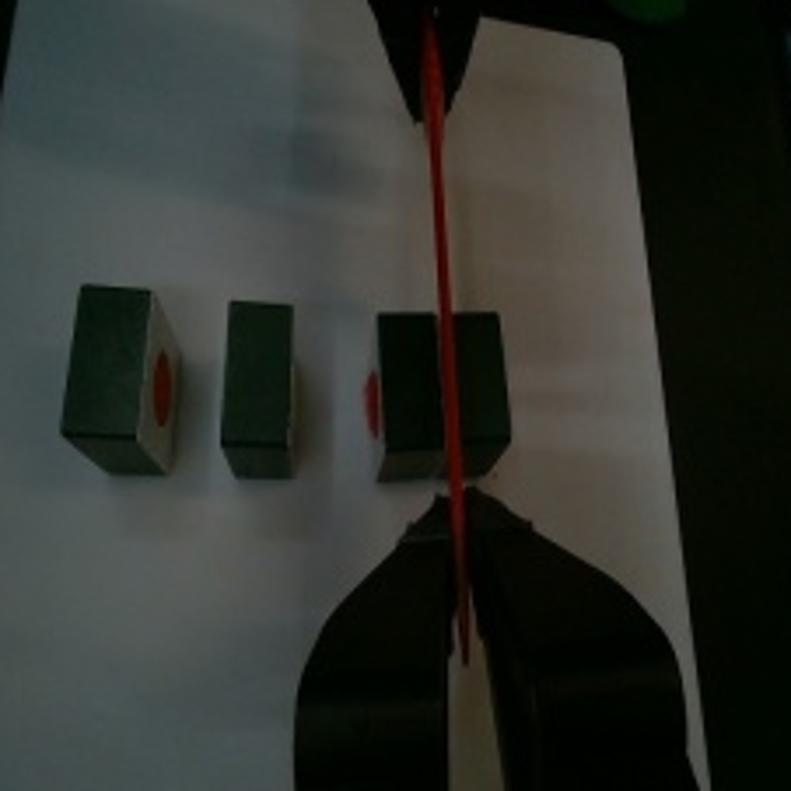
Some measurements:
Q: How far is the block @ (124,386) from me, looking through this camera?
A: 14.5 centimetres
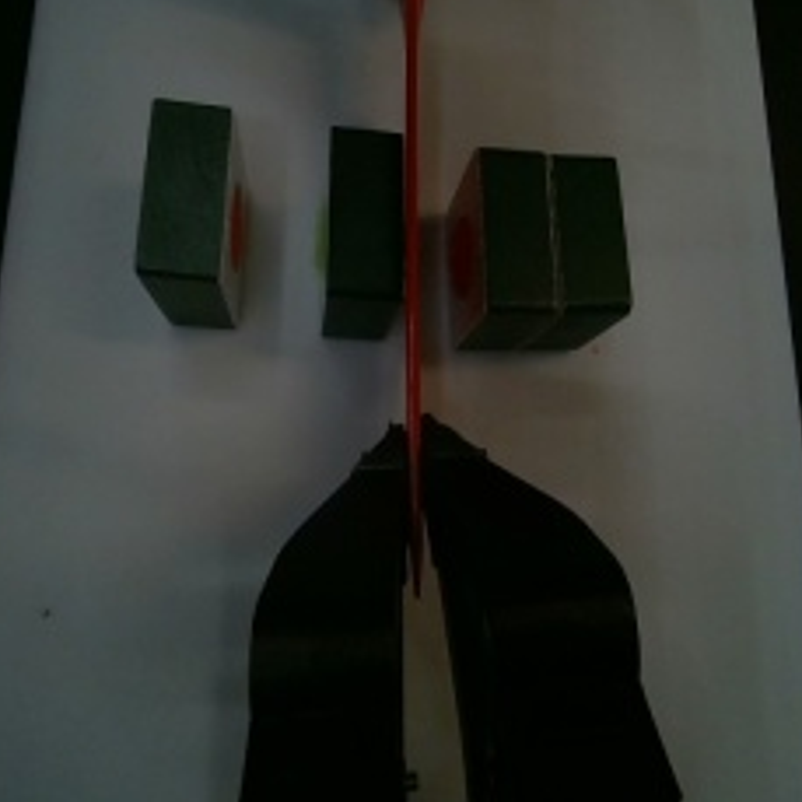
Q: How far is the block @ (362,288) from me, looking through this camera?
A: 12.7 centimetres
